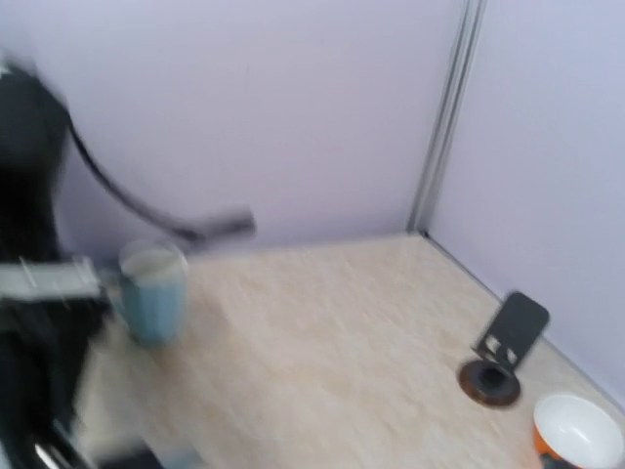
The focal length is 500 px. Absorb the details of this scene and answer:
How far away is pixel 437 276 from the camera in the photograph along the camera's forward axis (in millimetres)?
883

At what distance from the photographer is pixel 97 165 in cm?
72.2

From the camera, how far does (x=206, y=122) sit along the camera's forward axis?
30.04 inches

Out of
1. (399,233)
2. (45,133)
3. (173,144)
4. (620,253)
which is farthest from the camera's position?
(399,233)

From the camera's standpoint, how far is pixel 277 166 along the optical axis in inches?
33.84

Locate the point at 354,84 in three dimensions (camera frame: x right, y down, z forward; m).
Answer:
(0.080, -0.259, 0.838)

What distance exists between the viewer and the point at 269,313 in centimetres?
72.1

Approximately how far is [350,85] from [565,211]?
0.414 meters

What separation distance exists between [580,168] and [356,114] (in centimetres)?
38.8

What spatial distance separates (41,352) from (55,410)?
0.034 m

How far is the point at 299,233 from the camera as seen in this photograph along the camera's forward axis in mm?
954

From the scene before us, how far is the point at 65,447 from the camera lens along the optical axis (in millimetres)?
242

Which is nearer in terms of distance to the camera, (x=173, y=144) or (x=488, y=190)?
(x=173, y=144)

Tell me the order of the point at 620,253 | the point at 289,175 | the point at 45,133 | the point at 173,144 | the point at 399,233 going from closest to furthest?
1. the point at 45,133
2. the point at 620,253
3. the point at 173,144
4. the point at 289,175
5. the point at 399,233

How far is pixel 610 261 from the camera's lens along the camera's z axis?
67.0cm

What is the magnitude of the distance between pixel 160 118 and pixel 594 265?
0.697 meters

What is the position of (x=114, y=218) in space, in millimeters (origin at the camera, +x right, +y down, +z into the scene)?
(-313, -27, 777)

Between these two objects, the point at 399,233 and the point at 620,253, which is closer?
the point at 620,253

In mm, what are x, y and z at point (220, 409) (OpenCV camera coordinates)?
(-100, 201, 549)

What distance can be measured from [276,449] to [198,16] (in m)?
0.584

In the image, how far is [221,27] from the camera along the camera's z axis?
0.696 meters

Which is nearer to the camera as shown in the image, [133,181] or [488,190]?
[133,181]

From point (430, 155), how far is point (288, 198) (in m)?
0.307
